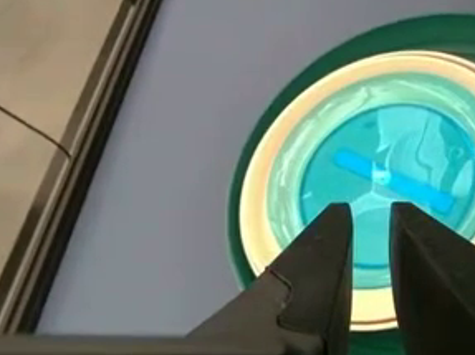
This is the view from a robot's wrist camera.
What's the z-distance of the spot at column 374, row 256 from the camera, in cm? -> Roughly 31.4 cm from the viewpoint.
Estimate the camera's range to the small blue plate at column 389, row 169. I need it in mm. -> 344 mm, roughly.
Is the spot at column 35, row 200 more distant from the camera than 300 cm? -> no
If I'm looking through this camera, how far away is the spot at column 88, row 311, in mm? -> Roughly 456 mm.
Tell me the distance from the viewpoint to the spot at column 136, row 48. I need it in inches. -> It's roughly 24.5 in from the lens.
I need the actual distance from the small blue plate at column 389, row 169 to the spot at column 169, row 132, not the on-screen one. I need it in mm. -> About 247 mm.
